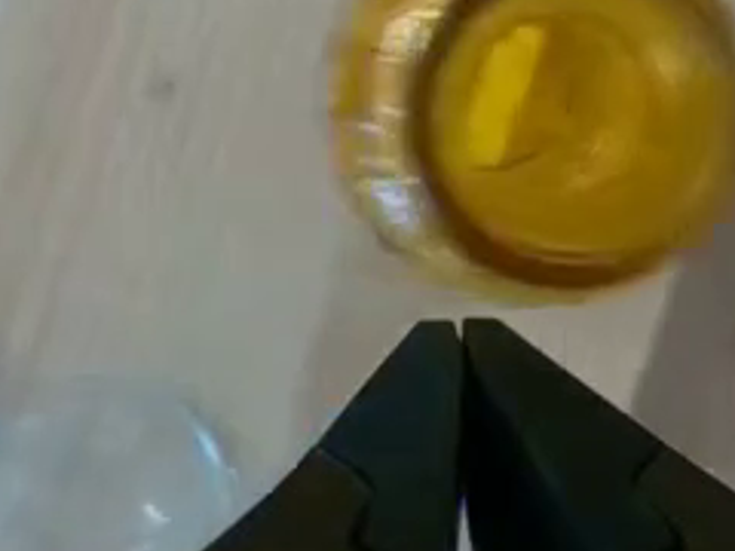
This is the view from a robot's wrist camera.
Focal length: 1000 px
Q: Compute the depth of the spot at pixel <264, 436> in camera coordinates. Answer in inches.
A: 8.9 inches.
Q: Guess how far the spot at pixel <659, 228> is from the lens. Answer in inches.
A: 3.9 inches.
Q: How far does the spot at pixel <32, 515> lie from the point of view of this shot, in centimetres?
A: 22.6 centimetres.
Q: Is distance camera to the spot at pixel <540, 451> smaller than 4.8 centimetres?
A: No.
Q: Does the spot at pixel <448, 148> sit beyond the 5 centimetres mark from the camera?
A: Yes.
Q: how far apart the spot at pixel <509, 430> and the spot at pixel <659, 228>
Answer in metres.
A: 0.031 metres.
